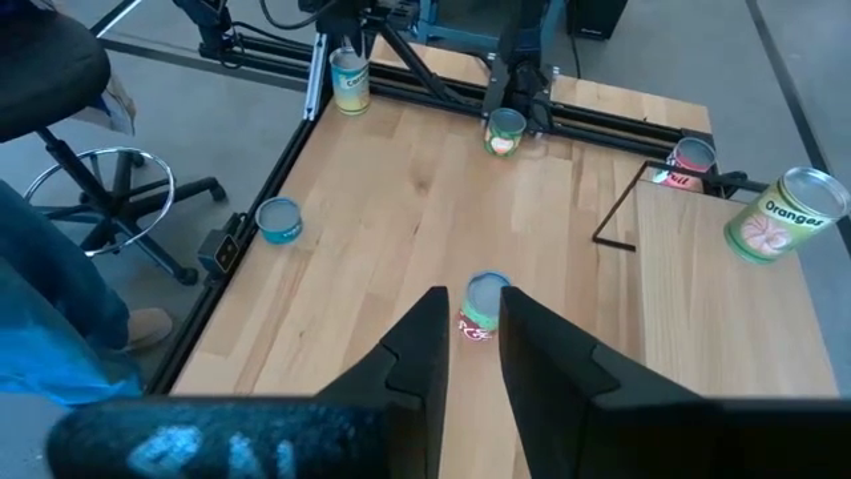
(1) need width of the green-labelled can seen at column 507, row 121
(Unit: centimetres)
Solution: about 6.0 centimeters
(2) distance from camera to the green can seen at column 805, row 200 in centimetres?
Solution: about 44.3 centimeters
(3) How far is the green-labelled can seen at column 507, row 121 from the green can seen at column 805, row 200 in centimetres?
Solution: about 43.3 centimeters
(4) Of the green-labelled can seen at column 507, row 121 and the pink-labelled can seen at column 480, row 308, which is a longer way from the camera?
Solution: the green-labelled can
